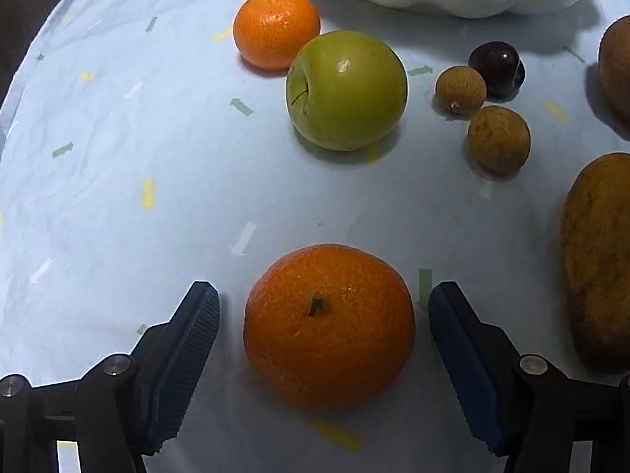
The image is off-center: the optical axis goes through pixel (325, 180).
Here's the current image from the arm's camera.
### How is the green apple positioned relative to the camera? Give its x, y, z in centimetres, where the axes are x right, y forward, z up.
[0.8, 13.1, 3.4]

